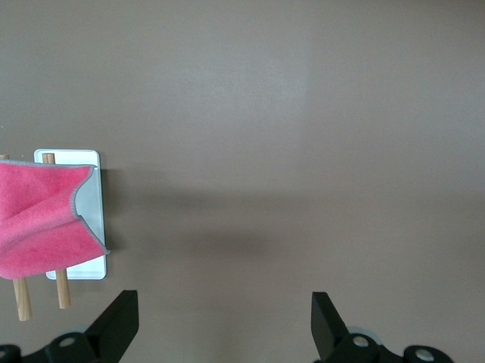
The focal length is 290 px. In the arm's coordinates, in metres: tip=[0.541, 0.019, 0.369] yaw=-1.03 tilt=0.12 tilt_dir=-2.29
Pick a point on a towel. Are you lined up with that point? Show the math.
Towel: pixel (46, 237)
Where the gripper would land: (231, 178)
Error right in the image: about -0.264 m
Error up in the image: about -0.059 m
Image right, in the arm's axes = (cos(yaw), sin(yaw)) = (cos(-1.03), sin(-1.03)) = (0.515, -0.857)
Image up, in the arm's axes = (-sin(yaw), cos(yaw)) = (0.857, 0.515)
Move = error right * image right + error up * image up = -0.264 * (0.515, -0.857) + (-0.059) * (0.857, 0.515) = (-0.187, 0.196) m
New position = tip + move = (0.541, 0.019) + (-0.187, 0.196) = (0.354, 0.215) m
Distance to move = sqrt((-0.187)^2 + 0.196^2) = 0.271 m
Lined up (within 0.02 m)? 0.271 >= 0.02, so no
